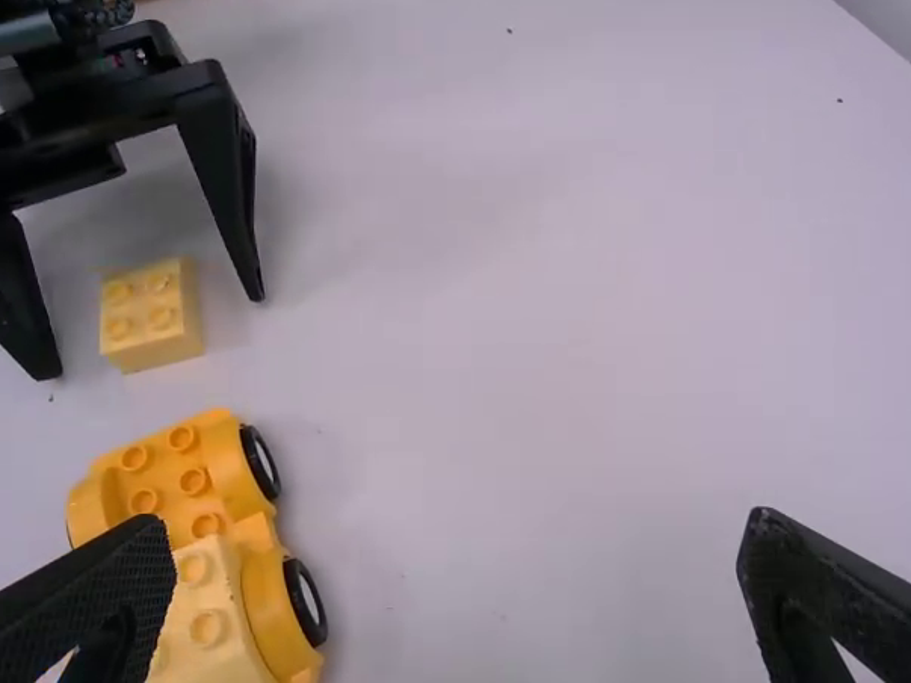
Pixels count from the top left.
(1) Suppose the picture is rotated 360 degrees. Which side of the gripper would the black wheel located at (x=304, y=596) then be on, right or left?
1) right
2) left
Solution: 2
(2) If this photo were mirrored horizontally, on which side of the gripper would the black wheel appear, right or left?
1) left
2) right
Solution: 2
